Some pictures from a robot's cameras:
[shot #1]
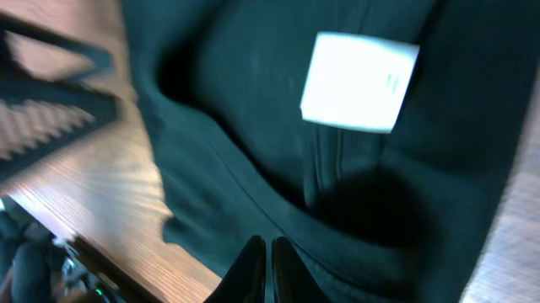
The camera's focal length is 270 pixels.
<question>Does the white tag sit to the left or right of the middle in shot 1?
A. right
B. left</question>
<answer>A</answer>
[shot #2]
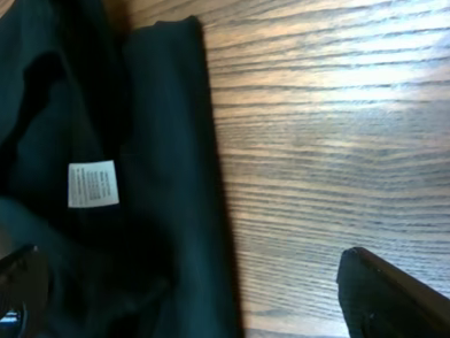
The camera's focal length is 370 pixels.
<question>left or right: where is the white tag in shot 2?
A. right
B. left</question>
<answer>B</answer>
